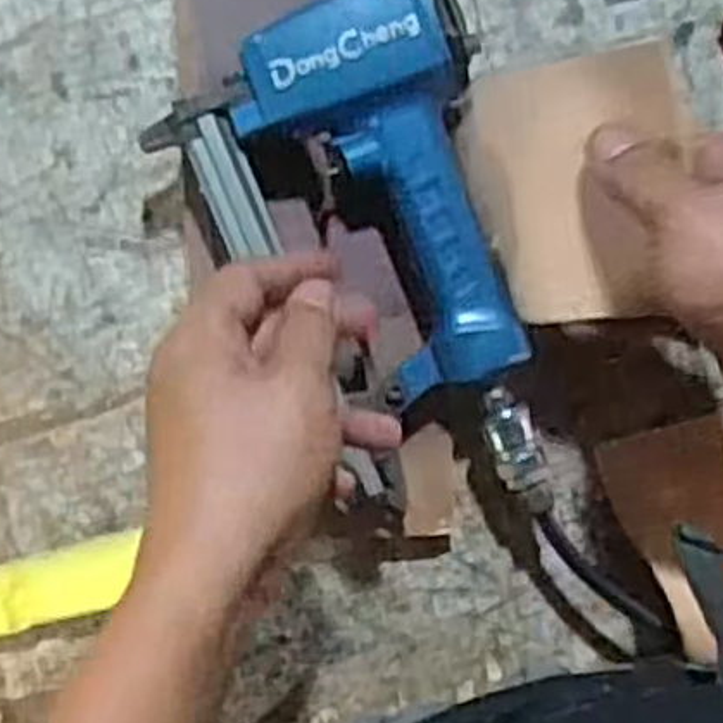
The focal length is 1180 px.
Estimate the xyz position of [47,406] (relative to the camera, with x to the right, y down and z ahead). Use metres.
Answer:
(-0.141, 0.020, 0.533)

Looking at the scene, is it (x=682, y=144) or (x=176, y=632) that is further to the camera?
(x=682, y=144)

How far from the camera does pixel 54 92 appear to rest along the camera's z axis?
0.53 meters

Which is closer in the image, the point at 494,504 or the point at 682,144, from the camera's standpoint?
the point at 682,144

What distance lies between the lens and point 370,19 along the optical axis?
0.48 meters

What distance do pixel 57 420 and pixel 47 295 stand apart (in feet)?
0.18

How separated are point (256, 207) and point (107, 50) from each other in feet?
0.35

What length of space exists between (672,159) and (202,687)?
0.25 meters

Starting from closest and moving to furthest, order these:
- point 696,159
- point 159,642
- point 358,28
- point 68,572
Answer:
point 159,642 → point 696,159 → point 358,28 → point 68,572

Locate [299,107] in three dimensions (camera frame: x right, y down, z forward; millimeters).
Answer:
(-25, -102, 482)

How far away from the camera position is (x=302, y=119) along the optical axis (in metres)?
0.49

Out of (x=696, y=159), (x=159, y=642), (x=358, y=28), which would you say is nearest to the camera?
(x=159, y=642)

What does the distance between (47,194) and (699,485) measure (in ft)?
1.05

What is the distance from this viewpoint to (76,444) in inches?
21.08

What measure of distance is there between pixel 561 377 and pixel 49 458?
0.24 meters

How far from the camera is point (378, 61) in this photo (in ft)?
1.57

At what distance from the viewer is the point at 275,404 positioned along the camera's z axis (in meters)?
0.39

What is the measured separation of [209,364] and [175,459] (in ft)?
0.11

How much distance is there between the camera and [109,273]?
534 mm

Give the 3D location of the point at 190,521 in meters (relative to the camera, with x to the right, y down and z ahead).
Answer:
(-0.056, 0.052, 0.383)

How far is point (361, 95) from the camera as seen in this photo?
0.48 m

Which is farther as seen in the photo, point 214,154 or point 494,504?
point 494,504

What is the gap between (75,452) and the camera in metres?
0.54
